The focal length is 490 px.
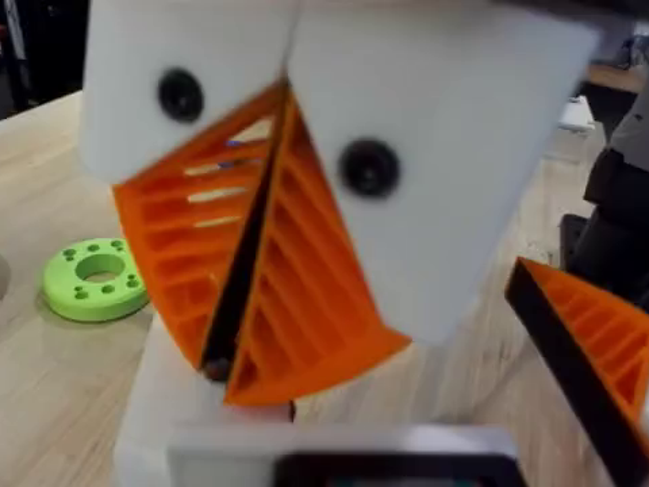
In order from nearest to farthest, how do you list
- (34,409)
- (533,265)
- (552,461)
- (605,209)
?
(533,265) → (34,409) → (552,461) → (605,209)

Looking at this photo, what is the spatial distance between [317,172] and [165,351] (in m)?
0.063

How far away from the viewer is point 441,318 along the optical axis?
0.106 m

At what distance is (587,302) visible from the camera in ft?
0.568

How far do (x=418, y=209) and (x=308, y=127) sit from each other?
27 millimetres

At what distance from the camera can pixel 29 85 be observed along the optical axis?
2.497 m

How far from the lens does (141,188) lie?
0.125 meters

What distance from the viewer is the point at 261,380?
0.138 metres

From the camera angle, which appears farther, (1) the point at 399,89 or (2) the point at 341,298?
(2) the point at 341,298

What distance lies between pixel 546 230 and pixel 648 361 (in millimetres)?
434

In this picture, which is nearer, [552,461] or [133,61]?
[133,61]

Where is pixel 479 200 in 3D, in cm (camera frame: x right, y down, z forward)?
(2.8, -0.8, 9.3)

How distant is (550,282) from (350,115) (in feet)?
0.343

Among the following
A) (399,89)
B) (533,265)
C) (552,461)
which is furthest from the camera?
(552,461)

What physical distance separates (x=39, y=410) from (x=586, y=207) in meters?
0.608

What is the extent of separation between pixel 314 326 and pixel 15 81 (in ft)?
9.627

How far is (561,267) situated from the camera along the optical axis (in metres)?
0.507

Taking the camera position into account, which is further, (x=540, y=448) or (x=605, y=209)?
(x=605, y=209)

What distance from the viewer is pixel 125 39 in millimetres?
101

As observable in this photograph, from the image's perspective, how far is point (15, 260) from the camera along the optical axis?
1.343 ft

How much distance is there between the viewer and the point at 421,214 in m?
0.098

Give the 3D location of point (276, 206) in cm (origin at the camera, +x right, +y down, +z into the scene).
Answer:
(-1.1, -0.9, 11.4)

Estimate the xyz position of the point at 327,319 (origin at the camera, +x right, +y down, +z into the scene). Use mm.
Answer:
(1, 19, 124)
